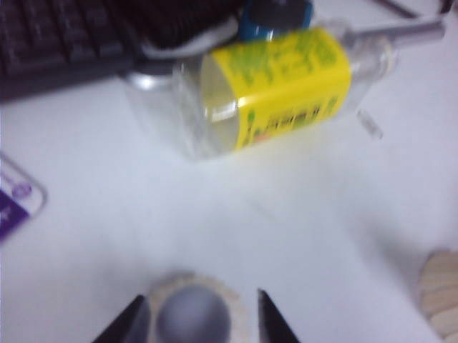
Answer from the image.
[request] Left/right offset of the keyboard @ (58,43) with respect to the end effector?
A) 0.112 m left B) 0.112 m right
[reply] A
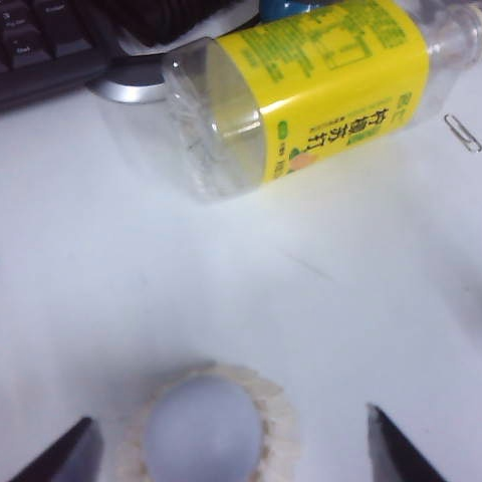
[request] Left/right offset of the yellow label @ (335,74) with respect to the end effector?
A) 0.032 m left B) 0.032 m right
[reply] B
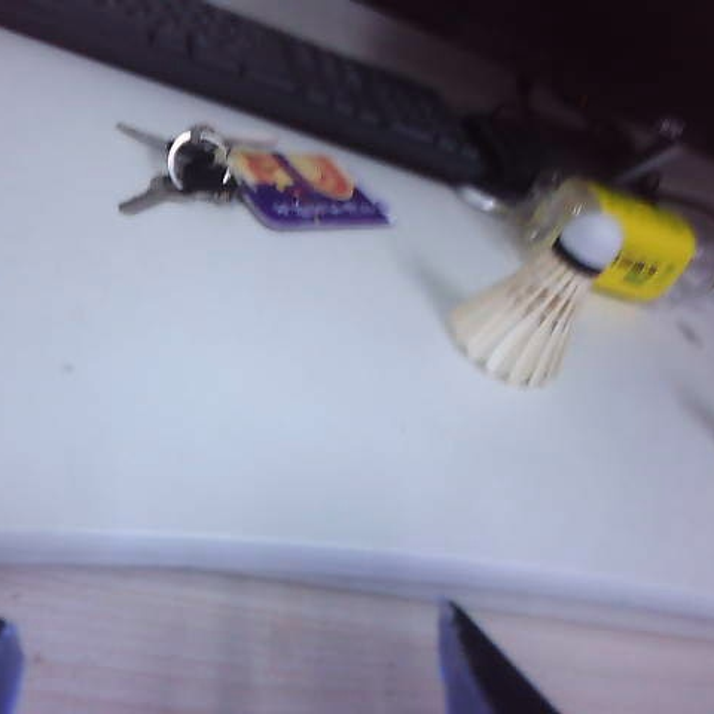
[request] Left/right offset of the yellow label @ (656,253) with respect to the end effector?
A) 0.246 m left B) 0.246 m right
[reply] B
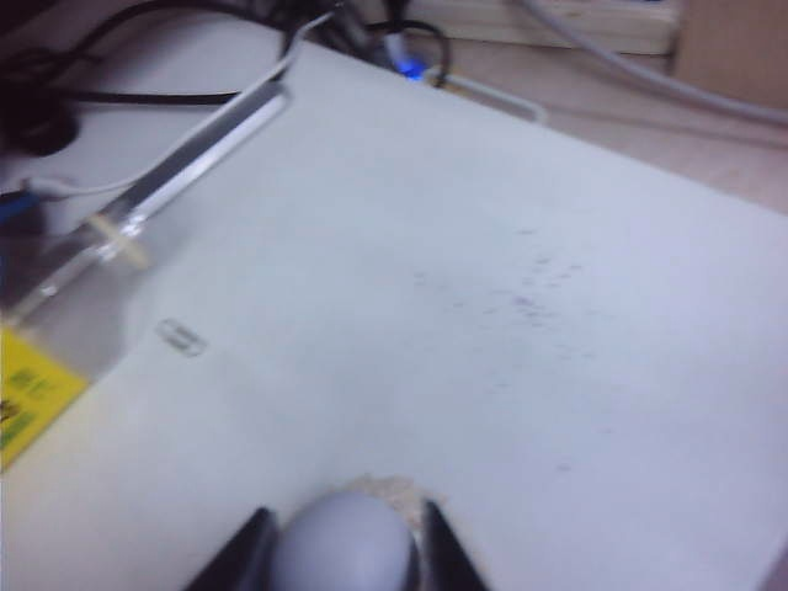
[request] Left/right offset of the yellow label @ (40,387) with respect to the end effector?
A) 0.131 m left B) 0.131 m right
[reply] A
